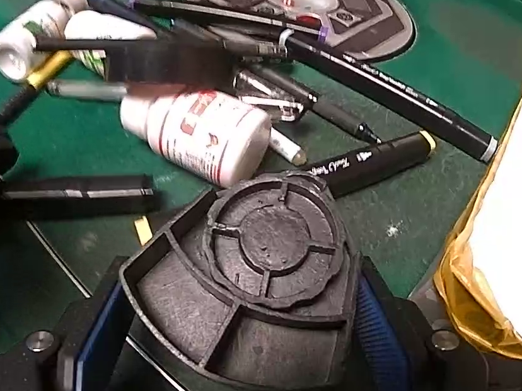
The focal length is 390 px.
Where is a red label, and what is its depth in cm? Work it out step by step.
Position in the image: (207, 133)
Edge pixels: (183, 166), (219, 93)
Span in the image = sqrt((219 - 183)^2 + (166 - 93)^2) = 81 px
Physical span ≈ 3.3 cm
Depth = focal length * physical span / span in the image = 390 * 3.3 / 81 = 15.9 cm
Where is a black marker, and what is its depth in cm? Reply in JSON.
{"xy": [81, 191], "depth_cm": 14.9}
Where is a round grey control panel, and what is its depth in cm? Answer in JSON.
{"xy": [302, 4], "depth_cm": 29.4}
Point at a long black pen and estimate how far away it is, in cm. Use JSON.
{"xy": [396, 96], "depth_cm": 20.5}
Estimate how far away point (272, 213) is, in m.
0.109
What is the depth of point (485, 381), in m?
0.055
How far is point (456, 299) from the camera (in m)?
0.104
